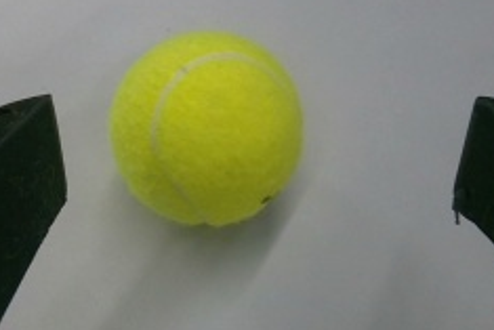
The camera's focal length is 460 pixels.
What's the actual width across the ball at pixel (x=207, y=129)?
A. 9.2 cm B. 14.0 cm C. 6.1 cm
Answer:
C.
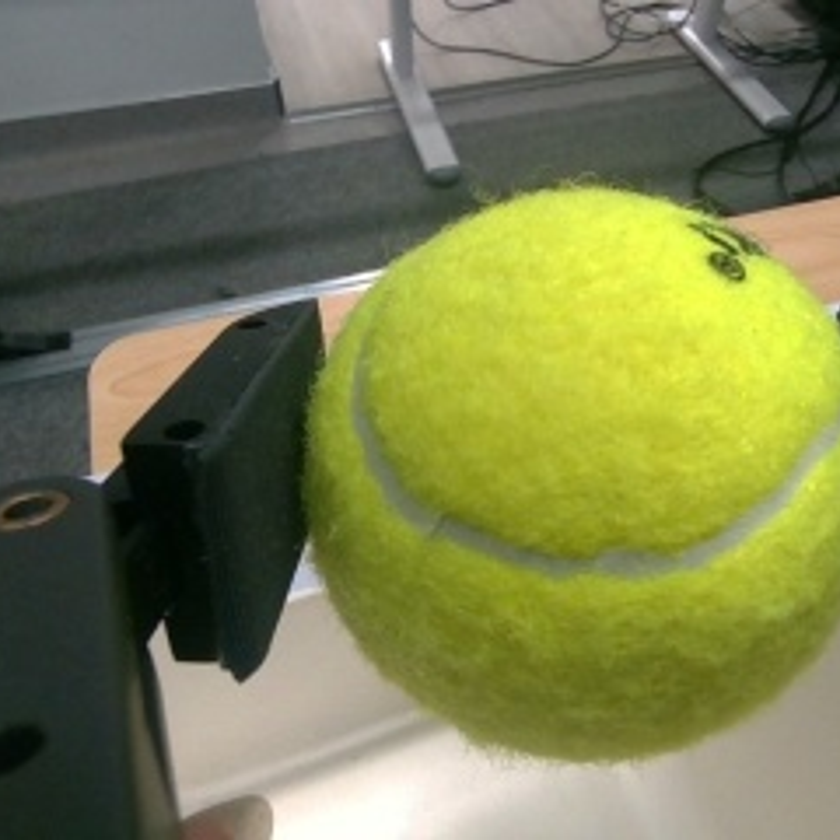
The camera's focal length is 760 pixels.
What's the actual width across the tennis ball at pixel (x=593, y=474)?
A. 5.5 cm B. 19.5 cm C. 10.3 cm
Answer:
A.
